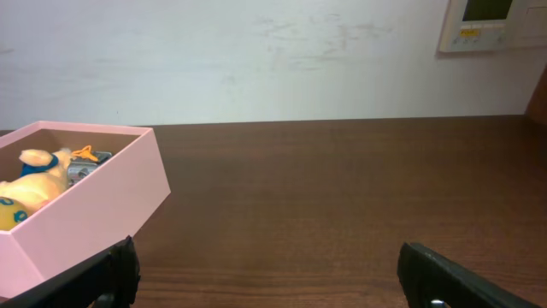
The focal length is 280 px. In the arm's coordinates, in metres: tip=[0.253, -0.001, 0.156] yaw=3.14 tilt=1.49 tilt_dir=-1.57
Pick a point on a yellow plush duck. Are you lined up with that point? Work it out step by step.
Yellow plush duck: pixel (40, 184)
Spot straight below the gripper: below the image
Offset right in the image ~ -0.282 m
Offset up in the image ~ 0.204 m
Image right, in the arm's axes = (cos(yaw), sin(yaw)) = (cos(3.14), sin(3.14)) = (-1.000, 0.002)
Image up, in the arm's axes = (-sin(yaw), cos(yaw)) = (-0.002, -1.000)
Move = offset right * image right + offset up * image up = -0.282 * (-1.000, 0.002) + 0.204 * (-0.002, -1.000) = (0.282, -0.205) m
Goal = tip + move = (0.253, -0.001) + (0.282, -0.205) = (0.535, -0.206) m
Distance to move = sqrt(0.282**2 + (-0.205)**2) = 0.349 m
Lined up (within 0.02 m)? 0.349 >= 0.02, so no
